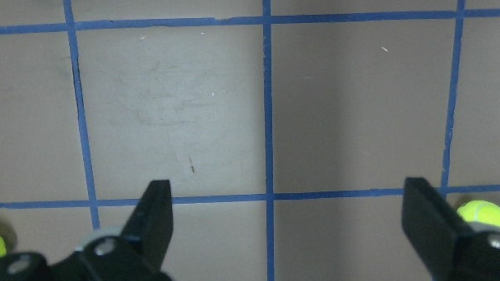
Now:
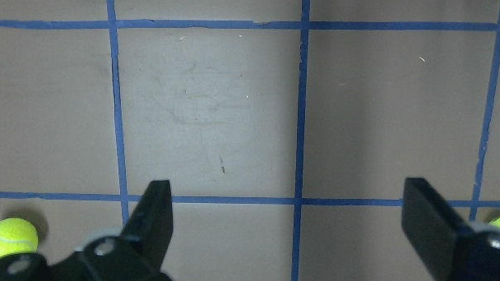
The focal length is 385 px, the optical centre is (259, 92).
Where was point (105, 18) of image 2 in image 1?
[63, 20]
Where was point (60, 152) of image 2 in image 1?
[24, 160]
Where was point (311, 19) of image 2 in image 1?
[272, 13]
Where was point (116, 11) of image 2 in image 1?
[73, 13]
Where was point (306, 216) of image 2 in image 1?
[279, 212]
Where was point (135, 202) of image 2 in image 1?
[105, 207]
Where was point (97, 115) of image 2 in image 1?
[60, 120]
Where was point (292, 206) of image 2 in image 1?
[264, 202]
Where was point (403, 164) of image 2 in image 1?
[372, 155]
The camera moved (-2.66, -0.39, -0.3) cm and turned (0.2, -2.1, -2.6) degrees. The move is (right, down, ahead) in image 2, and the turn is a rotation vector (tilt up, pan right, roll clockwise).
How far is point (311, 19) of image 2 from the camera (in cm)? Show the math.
In image 1: (272, 13)
Lens distortion: small
Corrected for the turn = (272, 13) rotated by (-0.2, 2.1, 2.6) degrees = (290, 15)
Disparity in x = 290 − 311 = -21 px
Pixels from centre = 290 − 259 = 31 px
Depth = (focal length × move right − pixels from centre × move ahead) ÷ disparity = (385 × (-2.66) − 31 × (-0.3)) ÷ (-21) = (-1024.1 − (-9.3)) ÷ (-21) = -1014.8 ÷ (-21) = 48.3 cm
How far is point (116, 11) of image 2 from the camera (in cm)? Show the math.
In image 1: (73, 13)
Lens distortion: small
Corrected for the turn = (73, 13) rotated by (-0.2, 2.1, 2.6) degrees = (94, 8)
Disparity in x = 94 − 116 = -22 px
Pixels from centre = 94 − 259 = -165 px
Depth = (focal length × move right − pixels from centre × move ahead) ÷ disparity = (385 × (-2.66) − (-165) × (-0.3)) ÷ (-22) = (-1024.1 − 49.5) ÷ (-22) = -1073.6 ÷ (-22) = 48.8 cm
